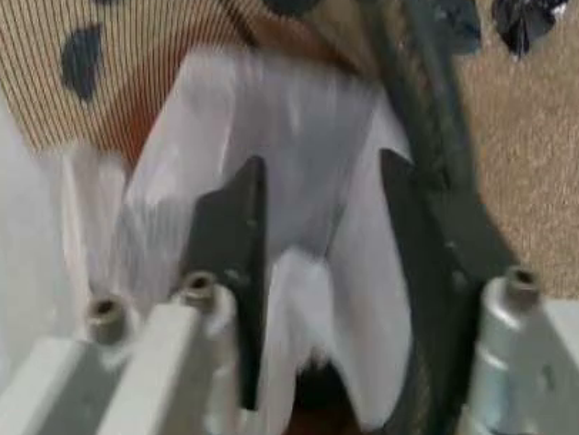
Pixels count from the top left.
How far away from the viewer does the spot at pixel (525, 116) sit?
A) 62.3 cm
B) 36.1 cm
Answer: B)
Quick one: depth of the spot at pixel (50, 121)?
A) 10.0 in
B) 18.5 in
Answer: B)
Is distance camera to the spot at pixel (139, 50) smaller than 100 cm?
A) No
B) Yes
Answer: B)
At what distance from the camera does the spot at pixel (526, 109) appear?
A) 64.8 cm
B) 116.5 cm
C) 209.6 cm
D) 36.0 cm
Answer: D)
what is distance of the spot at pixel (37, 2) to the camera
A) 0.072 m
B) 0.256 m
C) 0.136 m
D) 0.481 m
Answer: D)
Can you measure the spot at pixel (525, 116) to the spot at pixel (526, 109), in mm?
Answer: 4 mm.
